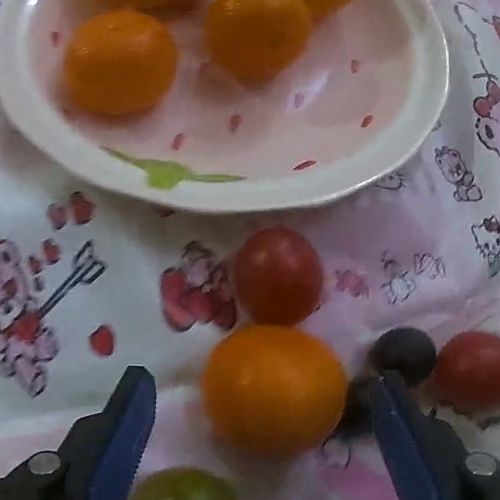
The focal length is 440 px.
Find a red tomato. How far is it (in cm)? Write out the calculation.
Location: (276, 269)
Edge pixels: (232, 276), (323, 276)
Size in pixels = 323 - 232 = 91 px
Actual size ≈ 2.9 cm
Depth = focal length · actual size / size in pixels = 440 · 2.9 / 91 = 14.0 cm
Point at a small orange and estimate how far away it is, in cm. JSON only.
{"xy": [121, 56], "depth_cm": 13.8}
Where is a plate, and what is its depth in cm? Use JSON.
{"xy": [316, 134], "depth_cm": 17.5}
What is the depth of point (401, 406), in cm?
9.6
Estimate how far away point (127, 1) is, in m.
0.16
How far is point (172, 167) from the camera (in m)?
0.15
